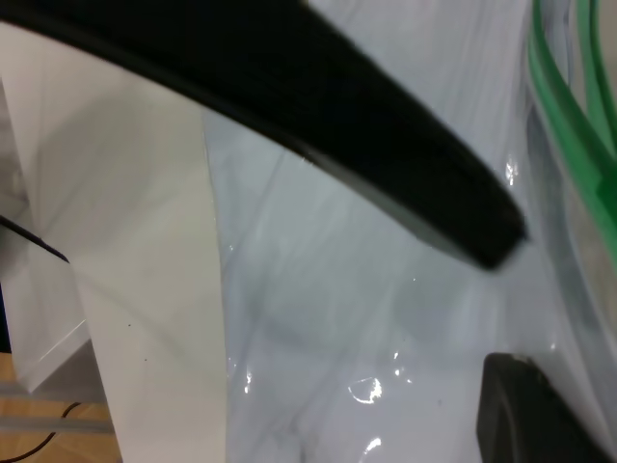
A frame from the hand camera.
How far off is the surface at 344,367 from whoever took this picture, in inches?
~10.2in
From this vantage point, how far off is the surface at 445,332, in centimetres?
~23.7cm
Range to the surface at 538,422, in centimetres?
~9.6cm
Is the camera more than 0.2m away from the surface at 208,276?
Yes
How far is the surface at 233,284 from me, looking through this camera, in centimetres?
~30.8cm
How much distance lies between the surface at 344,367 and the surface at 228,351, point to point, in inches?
~2.7in
